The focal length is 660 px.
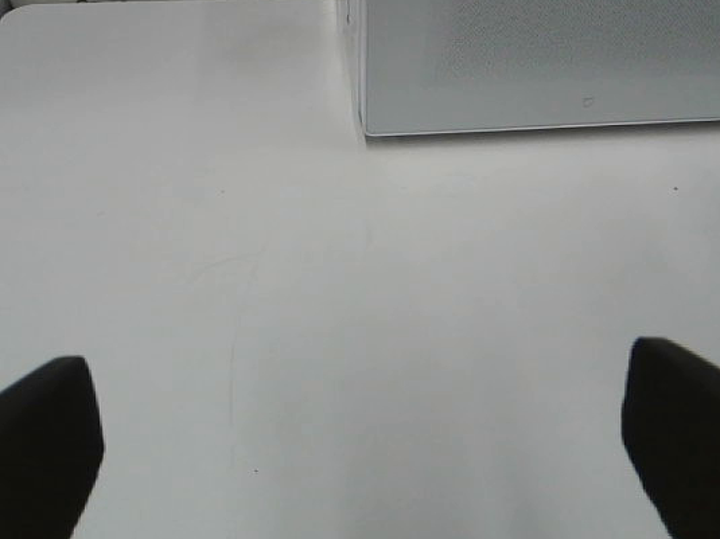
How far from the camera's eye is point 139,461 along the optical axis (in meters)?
0.380

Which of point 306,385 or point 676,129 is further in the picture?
point 676,129

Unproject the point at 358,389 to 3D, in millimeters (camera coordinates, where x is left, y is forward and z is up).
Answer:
(1, 407, -73)

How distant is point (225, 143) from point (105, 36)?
0.197 meters

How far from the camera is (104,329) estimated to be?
431mm

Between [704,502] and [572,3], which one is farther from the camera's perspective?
[572,3]

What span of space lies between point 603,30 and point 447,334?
0.790 feet

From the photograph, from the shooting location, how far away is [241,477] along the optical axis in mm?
374

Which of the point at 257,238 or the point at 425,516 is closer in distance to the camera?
the point at 425,516

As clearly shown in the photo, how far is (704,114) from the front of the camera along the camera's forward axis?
532 millimetres

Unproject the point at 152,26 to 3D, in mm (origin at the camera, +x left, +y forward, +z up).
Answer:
(200, 638, 235)

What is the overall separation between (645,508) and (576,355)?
9.4 centimetres

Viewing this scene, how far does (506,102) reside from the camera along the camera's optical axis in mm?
507

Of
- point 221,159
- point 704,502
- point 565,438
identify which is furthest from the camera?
point 221,159

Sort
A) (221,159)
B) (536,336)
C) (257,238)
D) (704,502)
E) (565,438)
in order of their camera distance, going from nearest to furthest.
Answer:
(704,502) → (565,438) → (536,336) → (257,238) → (221,159)

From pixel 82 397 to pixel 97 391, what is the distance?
31.3cm

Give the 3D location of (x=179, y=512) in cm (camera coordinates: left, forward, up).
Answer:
(9.6, 36.3, -13.0)

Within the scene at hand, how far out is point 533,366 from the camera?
41.6 centimetres

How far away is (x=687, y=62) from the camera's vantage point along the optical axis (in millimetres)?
489

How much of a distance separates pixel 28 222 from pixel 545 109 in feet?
1.301

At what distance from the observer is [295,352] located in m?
0.422

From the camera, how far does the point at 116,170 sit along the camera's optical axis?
51.9 cm

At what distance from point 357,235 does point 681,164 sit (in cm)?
26.6
